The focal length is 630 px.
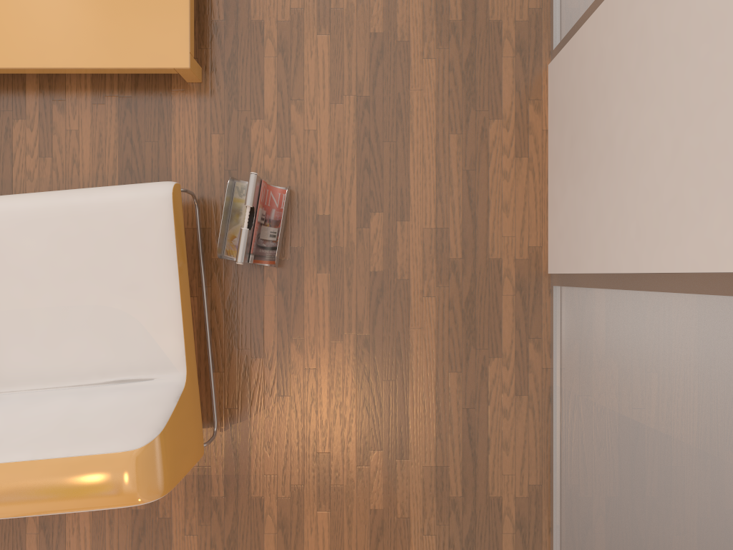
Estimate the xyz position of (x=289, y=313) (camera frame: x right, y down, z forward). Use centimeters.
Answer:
(-26, 13, 213)

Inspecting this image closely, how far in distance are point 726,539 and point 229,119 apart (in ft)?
5.87

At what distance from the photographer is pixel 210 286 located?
6.99 feet

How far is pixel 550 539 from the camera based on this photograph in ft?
6.99

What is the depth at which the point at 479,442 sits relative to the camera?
2131 mm

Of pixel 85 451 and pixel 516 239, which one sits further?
pixel 516 239

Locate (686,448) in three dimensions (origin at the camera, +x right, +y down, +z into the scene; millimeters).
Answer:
(629, 341, 1247)

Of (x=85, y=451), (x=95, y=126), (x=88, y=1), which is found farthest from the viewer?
(x=95, y=126)

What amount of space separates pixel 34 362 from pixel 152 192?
1.89ft

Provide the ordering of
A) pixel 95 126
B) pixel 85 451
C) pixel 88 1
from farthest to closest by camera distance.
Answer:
pixel 95 126 > pixel 88 1 > pixel 85 451

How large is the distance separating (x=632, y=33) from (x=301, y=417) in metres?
1.48

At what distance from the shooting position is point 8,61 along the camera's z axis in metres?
1.98

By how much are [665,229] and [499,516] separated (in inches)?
48.9

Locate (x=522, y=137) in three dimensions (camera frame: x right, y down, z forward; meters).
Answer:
(0.52, -0.46, 2.13)

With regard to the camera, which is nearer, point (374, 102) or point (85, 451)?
point (85, 451)

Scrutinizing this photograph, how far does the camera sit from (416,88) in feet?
7.00

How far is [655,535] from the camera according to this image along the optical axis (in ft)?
4.54

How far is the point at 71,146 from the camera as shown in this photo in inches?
83.9

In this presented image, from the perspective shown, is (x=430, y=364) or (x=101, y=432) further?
(x=430, y=364)

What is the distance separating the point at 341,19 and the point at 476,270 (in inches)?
37.6

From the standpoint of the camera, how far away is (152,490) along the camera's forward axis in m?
1.50

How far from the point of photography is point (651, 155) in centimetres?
136

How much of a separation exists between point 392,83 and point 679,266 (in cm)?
121
